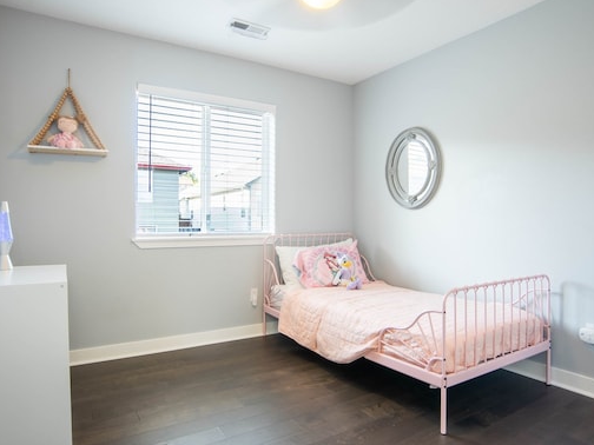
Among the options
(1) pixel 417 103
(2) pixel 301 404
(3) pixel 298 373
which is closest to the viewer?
(2) pixel 301 404

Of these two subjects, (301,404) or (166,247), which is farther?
(166,247)

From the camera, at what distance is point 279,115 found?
12.5ft

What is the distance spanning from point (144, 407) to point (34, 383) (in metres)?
0.69

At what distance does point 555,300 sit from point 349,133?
2499 millimetres

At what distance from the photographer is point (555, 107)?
2.55 m

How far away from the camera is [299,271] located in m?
3.51

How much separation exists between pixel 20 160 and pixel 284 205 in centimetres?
206

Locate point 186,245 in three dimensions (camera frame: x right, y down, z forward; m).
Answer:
(-0.91, 0.19, 3.36)

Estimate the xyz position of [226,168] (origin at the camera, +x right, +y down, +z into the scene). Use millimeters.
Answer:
(-619, -475, 3604)

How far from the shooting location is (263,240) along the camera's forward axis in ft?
12.2

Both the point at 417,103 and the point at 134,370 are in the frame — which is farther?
the point at 417,103

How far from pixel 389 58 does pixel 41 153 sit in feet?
9.32

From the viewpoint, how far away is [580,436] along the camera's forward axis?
6.34 feet

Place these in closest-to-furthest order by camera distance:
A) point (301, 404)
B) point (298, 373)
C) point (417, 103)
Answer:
point (301, 404) → point (298, 373) → point (417, 103)

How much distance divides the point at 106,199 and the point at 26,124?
0.70 meters

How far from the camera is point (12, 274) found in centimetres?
210

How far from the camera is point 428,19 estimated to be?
2822 mm

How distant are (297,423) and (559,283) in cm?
185

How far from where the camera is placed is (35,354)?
178cm

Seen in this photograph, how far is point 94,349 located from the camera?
3.03 m

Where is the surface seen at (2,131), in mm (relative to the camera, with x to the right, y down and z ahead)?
(-1958, -609, 2758)

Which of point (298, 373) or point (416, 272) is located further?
point (416, 272)
